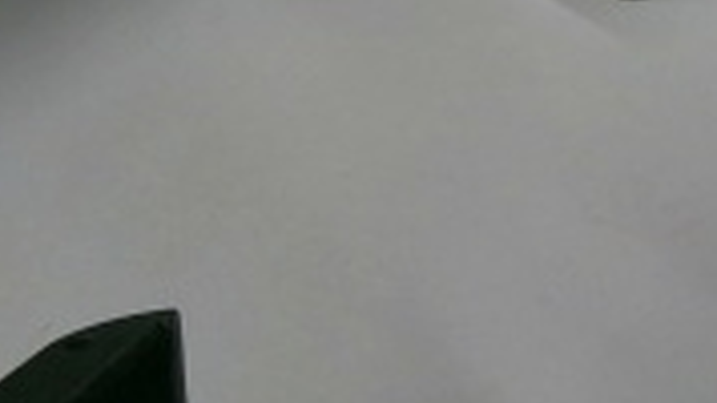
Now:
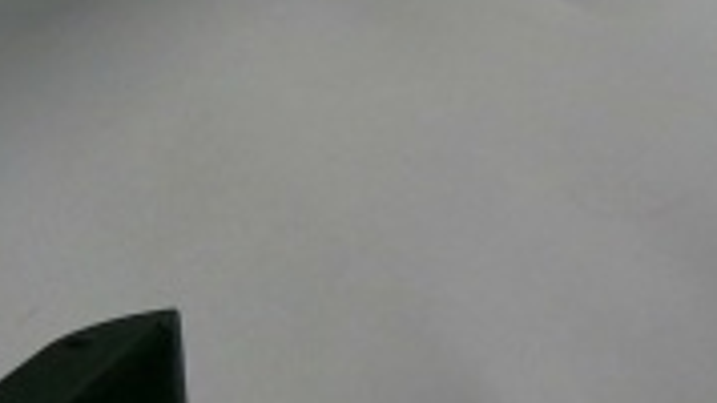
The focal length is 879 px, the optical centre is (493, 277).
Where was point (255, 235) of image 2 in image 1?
[269, 252]
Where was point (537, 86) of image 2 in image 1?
[553, 103]
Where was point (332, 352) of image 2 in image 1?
[347, 372]
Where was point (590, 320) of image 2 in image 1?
[609, 341]
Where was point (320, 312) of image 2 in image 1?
[335, 331]
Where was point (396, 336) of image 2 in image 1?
[413, 356]
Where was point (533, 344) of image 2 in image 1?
[552, 365]
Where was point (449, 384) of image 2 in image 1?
out of view
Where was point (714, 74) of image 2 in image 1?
out of view
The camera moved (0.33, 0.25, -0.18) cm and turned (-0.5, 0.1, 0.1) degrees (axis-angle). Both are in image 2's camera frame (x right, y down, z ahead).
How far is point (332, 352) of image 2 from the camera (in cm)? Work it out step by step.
Match in image 1: (347, 372)
Lens distortion: small
With the camera's turn undone = (347, 372) rotated by (0.5, -0.1, -0.1) degrees = (346, 365)
Disparity in x = 346 - 332 = 14 px
Pixels from centre = 346 - 493 = -147 px
Depth = (focal length * move right - pixels from centre * move ahead) / disparity = (879 * 0.33 - (-147) * (-0.18)) / 14 = (290.07 - 26.46) / 14 = 263.61 / 14 = 18.8 cm
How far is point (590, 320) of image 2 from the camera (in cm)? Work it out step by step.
Match in image 1: (609, 341)
Lens distortion: small
With the camera's turn undone = (609, 341) rotated by (0.5, -0.1, -0.1) degrees = (607, 333)
Disparity in x = 607 - 590 = 17 px
Pixels from centre = 607 - 493 = 114 px
Depth = (focal length * move right - pixels from centre * move ahead) / disparity = (879 * 0.33 - 114 * (-0.18)) / 17 = (290.07 - (-20.52)) / 17 = 310.59 / 17 = 18.3 cm
